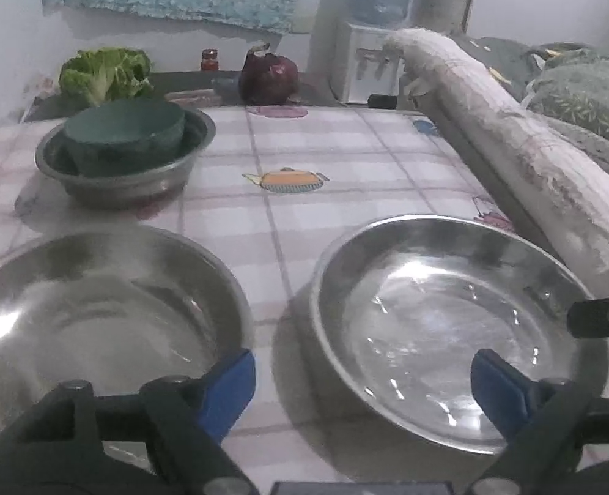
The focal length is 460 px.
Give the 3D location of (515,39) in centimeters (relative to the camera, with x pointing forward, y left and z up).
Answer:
(198.3, -105.0, 107.6)

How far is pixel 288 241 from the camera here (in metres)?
0.357

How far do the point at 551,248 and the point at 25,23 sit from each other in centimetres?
217.5

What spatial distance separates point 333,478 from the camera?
20.6cm

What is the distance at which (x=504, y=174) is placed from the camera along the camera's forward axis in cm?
47.9

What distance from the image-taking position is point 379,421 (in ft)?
0.767

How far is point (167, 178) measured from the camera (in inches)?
14.40

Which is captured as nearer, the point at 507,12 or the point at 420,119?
the point at 420,119

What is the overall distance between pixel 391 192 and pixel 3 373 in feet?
1.177

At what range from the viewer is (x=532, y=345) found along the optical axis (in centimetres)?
28.0

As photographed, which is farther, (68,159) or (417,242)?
(68,159)

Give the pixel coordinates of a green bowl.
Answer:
(126,133)

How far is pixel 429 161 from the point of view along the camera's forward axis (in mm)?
494

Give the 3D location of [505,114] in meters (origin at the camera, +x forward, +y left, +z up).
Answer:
(0.491, -0.236, 0.161)

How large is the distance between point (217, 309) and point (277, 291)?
0.188 ft

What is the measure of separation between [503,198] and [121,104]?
422 millimetres

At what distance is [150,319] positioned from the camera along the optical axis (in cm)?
27.9

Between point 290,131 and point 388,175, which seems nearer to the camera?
point 388,175
